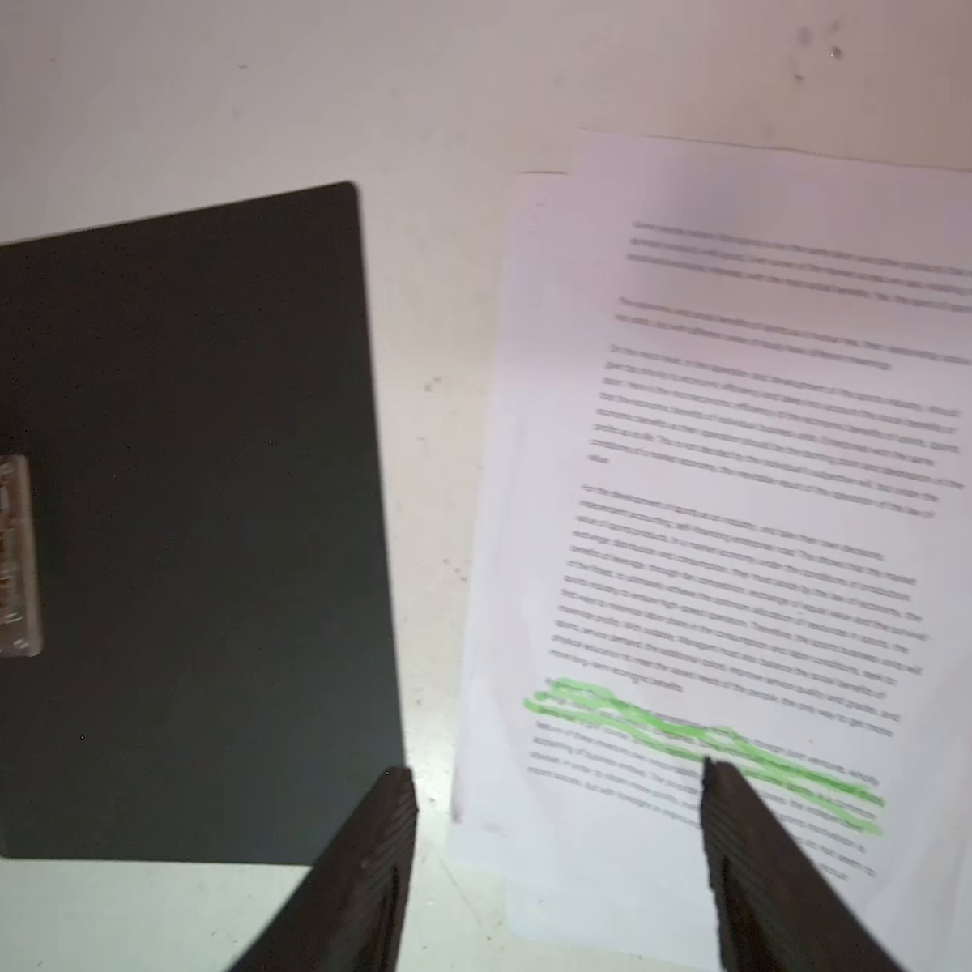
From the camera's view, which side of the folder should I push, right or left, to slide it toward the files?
Left.

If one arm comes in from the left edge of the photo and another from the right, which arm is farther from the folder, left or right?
Right.

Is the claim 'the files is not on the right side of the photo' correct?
No.

